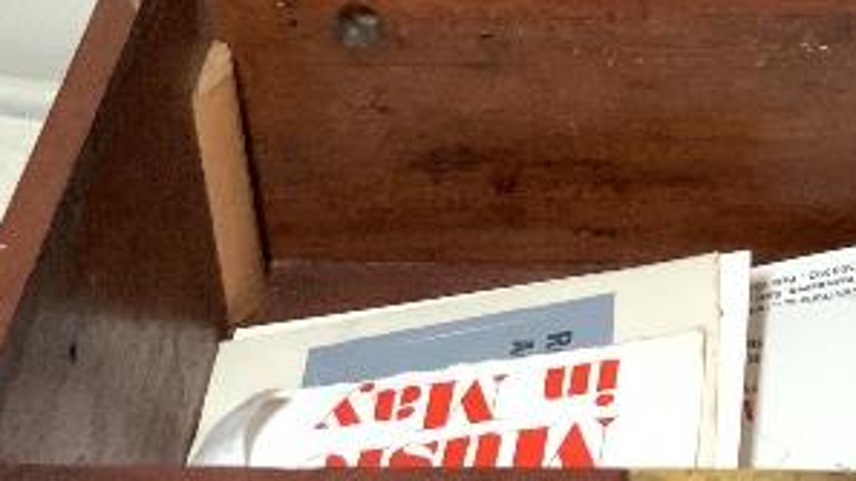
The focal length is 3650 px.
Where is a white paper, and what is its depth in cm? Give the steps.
Position in the image: (502, 326)
Edges: (214, 361), (745, 309)
Size in pixels = √((745 − 214)² + (361 − 309)²) = 534 px
Real size ≈ 12.5 cm
Depth = focal length × real size ÷ size in pixels = 3650 × 12.5 ÷ 534 = 85.4 cm
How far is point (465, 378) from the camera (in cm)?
84.0
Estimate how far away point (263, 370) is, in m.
0.856
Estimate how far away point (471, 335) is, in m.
0.855
